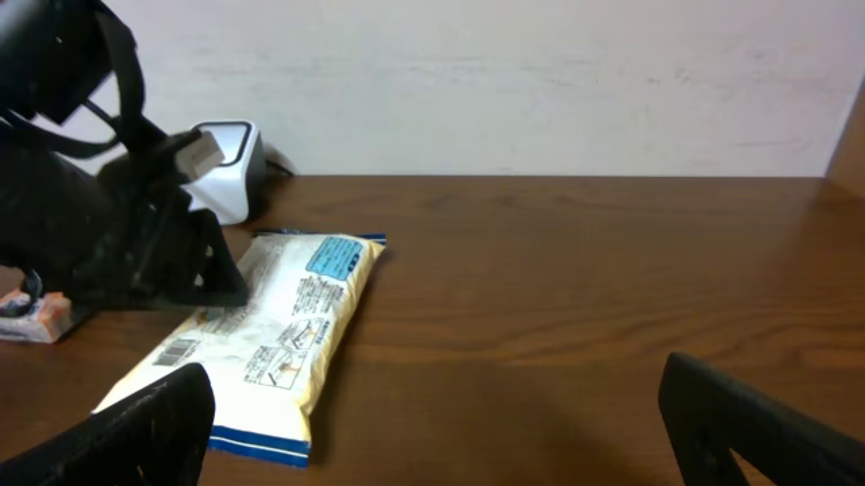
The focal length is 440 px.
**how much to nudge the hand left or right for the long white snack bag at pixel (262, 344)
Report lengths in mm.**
Left: 106 millimeters.

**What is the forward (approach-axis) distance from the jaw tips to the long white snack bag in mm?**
152 millimeters.

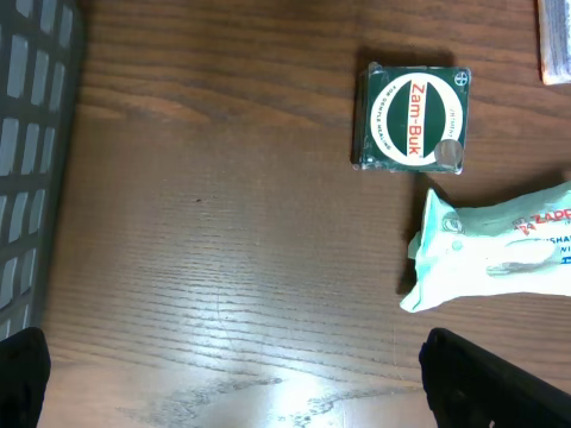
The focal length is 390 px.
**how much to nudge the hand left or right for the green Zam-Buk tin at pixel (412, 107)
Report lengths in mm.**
Right: 110 millimeters.

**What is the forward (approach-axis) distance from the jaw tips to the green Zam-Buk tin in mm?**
166 millimeters.

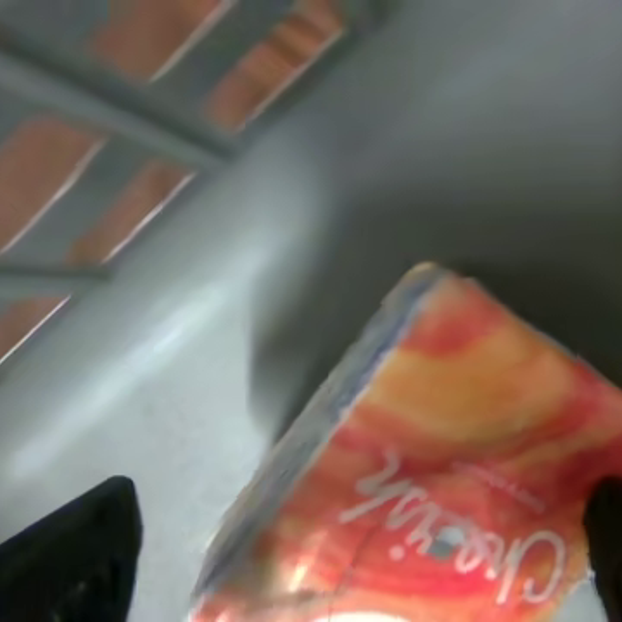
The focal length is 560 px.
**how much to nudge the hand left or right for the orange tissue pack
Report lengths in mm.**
Right: 8 millimeters.

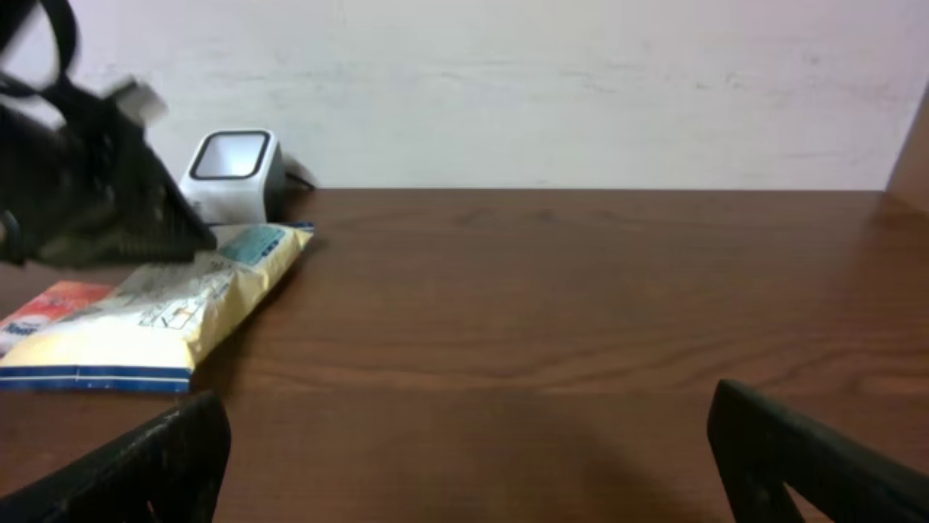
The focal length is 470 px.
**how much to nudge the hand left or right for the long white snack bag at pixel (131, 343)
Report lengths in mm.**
Left: 216 millimeters.

